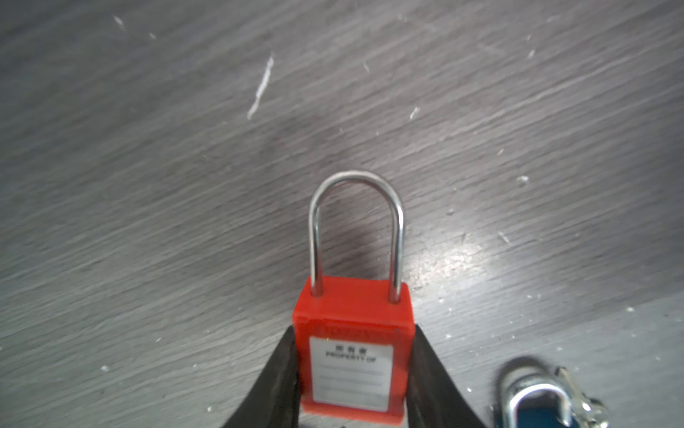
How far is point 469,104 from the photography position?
0.310 ft

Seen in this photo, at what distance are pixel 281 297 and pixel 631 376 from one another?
0.182 meters

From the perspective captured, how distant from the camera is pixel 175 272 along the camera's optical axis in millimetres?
114

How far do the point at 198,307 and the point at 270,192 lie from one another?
0.223ft

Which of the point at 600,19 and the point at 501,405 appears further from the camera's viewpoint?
the point at 501,405

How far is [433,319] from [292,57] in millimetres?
125

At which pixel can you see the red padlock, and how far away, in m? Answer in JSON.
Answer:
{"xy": [353, 318], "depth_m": 0.076}

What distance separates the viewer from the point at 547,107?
0.309 ft

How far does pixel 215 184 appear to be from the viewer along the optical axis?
0.341 feet

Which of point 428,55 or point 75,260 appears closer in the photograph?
point 428,55

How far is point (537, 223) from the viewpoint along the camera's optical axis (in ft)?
0.344

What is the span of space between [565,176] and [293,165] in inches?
4.50

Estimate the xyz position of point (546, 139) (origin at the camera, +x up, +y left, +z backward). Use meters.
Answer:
(0.025, -0.079, -0.097)

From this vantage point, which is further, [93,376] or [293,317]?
[93,376]

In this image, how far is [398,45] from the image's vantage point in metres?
0.091

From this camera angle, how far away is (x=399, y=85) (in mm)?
94

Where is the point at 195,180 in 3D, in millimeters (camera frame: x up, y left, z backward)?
(10, 68, -104)

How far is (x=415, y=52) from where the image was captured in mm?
91
